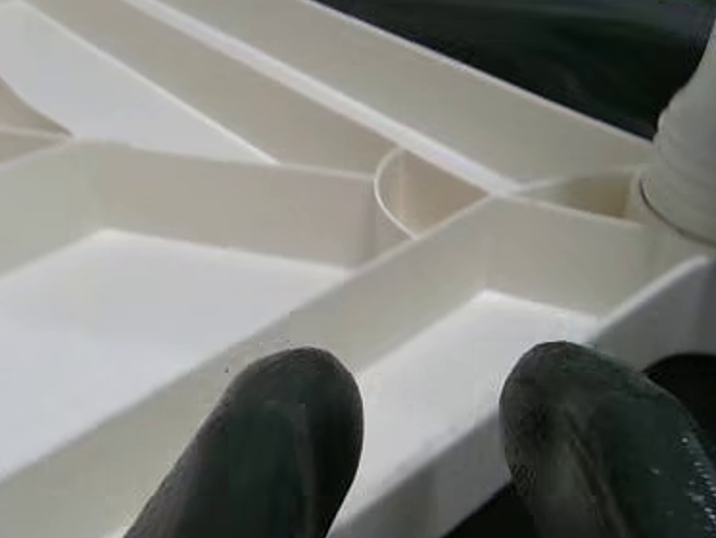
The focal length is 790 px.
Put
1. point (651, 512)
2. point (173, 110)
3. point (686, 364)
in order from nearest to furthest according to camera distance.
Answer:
point (651, 512) → point (686, 364) → point (173, 110)

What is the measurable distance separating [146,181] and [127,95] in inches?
3.35

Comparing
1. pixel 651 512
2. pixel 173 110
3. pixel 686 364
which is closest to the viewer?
pixel 651 512

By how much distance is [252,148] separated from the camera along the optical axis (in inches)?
10.02

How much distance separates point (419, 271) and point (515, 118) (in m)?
0.069

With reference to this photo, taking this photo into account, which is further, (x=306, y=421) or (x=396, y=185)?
(x=396, y=185)

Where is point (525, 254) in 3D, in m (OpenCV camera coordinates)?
(0.039, -0.003, 0.184)

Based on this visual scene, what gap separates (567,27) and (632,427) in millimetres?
297

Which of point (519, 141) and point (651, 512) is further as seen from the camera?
point (519, 141)

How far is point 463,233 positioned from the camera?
17.9cm

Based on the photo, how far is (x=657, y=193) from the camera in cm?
17.6

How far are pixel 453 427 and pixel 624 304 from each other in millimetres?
56

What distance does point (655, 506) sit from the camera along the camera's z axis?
0.199 ft

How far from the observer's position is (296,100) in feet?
0.796

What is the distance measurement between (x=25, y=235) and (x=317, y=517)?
6.45 inches

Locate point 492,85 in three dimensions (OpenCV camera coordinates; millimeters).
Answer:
(38, -51, 223)

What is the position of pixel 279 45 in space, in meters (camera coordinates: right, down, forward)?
(-0.028, -0.080, 0.287)

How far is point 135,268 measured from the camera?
8.29 inches

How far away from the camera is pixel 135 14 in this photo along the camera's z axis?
30.2cm

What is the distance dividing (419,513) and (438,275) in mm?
63

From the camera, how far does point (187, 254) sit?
0.214m

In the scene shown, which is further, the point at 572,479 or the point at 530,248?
the point at 530,248

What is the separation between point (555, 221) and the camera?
7.08 inches
